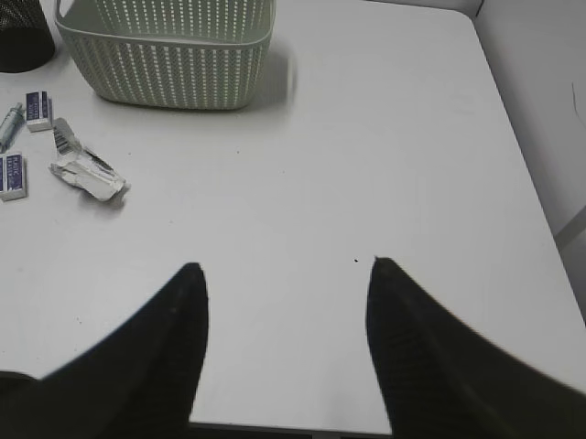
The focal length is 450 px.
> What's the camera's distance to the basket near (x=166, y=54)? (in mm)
Close to 414 millimeters.
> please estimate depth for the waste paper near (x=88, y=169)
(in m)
The camera is 0.407 meters from the waste paper near (x=88, y=169).
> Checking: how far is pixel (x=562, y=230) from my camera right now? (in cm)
Its depth is about 45.5 centimeters.
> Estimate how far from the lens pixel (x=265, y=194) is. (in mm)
Its depth is about 426 millimeters.
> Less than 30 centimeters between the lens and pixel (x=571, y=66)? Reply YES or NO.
NO
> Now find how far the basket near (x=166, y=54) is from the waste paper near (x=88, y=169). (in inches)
It's about 5.0 inches.
